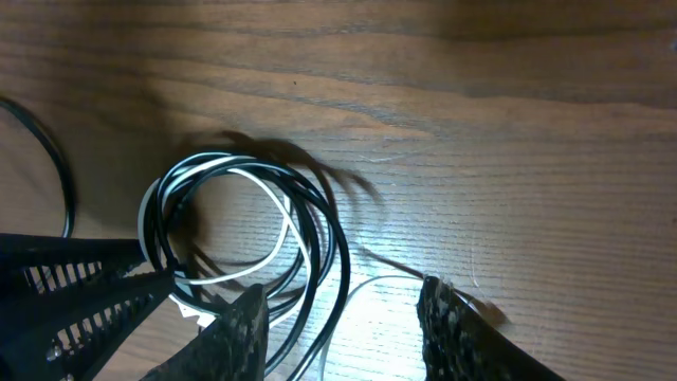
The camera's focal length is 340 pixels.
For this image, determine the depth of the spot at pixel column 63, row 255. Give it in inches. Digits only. 7.0
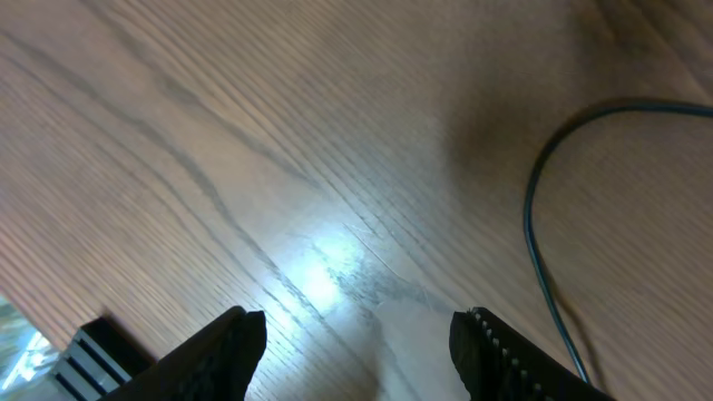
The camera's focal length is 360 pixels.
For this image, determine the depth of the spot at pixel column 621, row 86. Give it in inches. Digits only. 8.3
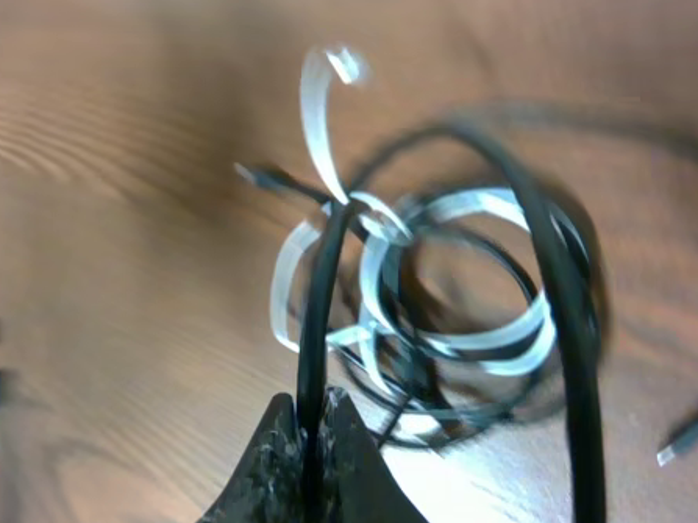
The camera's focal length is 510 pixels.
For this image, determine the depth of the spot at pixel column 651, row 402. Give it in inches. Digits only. 8.7
